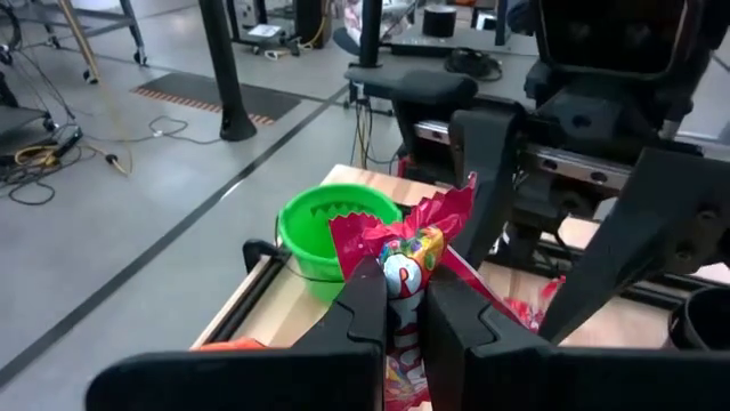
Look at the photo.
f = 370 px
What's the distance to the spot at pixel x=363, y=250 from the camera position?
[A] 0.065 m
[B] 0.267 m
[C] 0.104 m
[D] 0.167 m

C

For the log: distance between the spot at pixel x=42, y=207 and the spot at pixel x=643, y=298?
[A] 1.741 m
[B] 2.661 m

B

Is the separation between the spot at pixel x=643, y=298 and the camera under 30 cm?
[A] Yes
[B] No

B

